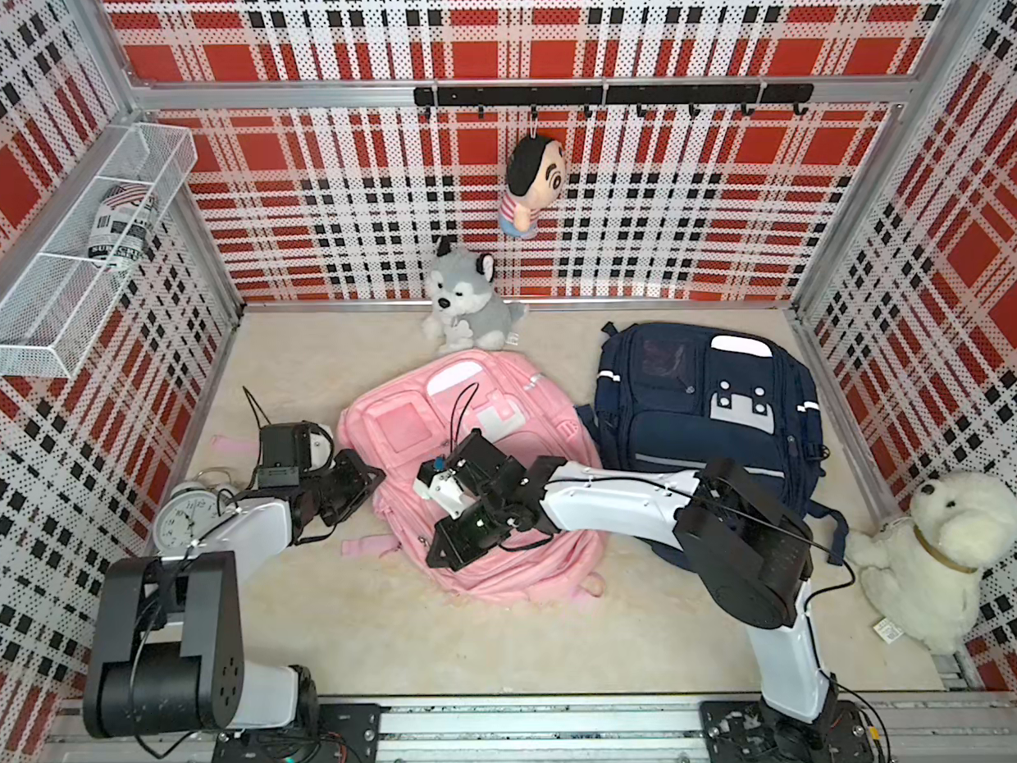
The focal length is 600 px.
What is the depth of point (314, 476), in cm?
79.9
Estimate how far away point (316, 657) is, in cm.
81.5
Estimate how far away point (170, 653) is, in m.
0.449
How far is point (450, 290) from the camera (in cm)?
102.2
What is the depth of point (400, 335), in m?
1.181
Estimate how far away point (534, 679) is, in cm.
79.8
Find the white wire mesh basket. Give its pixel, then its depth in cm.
(45, 322), 70.0 cm
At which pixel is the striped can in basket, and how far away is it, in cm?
(120, 229), 75.0 cm
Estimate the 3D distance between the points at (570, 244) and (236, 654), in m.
0.931
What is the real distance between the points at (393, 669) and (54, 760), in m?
0.421
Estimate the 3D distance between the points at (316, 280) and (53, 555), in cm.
66.6
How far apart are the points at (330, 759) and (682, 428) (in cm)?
69.1
